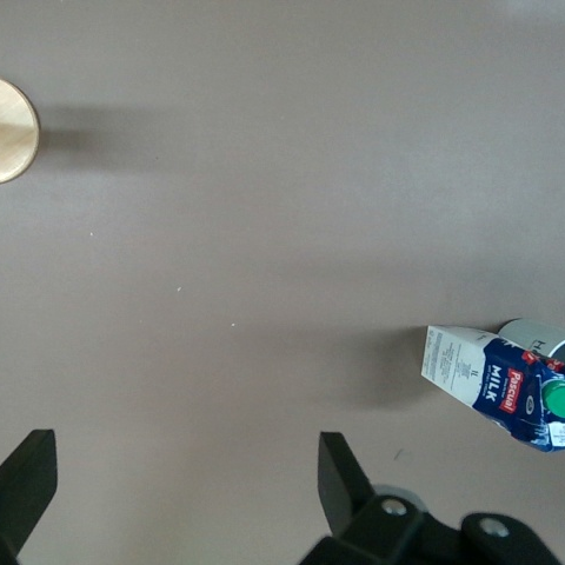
Taken left-right from the claw, the milk at [500, 385] is located 31 cm to the right.
The approach-axis offset between the TCP and the milk at [500, 385] is 31 cm.
